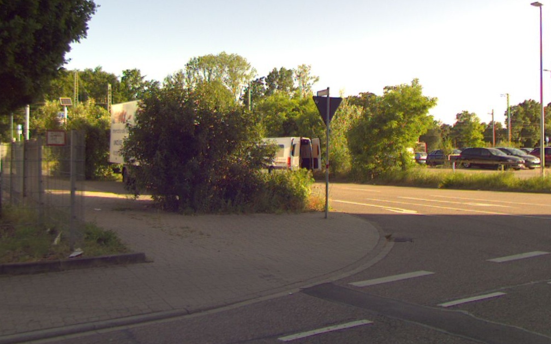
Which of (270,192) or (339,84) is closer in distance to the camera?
(270,192)

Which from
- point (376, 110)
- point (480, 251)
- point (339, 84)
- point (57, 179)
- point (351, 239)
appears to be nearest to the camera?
point (57, 179)

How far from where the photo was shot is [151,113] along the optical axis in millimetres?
14343

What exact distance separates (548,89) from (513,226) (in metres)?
40.8

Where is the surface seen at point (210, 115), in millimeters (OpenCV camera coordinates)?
(-1786, -1483, 14603)

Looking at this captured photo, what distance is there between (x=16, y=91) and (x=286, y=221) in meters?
6.14

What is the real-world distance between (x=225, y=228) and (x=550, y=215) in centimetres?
870

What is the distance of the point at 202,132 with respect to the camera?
45.3 ft

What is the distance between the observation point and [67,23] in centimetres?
972

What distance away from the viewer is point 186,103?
13868 millimetres

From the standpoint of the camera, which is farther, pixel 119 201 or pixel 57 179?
pixel 119 201

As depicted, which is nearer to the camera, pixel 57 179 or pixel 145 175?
pixel 57 179

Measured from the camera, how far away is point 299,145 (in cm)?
3557

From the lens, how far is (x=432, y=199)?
18.0m

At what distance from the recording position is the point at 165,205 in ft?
45.5

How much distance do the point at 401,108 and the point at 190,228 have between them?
22.9m

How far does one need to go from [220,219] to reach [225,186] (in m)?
3.16

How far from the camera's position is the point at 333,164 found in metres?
36.2

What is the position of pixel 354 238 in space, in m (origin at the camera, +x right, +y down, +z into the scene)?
(1.50, 1.20, 10.37)

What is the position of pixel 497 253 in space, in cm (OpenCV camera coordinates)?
(354, 123, 884)

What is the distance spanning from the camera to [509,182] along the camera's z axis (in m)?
25.7

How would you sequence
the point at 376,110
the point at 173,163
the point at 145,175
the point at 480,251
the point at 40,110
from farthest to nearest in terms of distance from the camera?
the point at 376,110 → the point at 40,110 → the point at 145,175 → the point at 173,163 → the point at 480,251

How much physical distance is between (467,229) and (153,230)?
6.62 meters
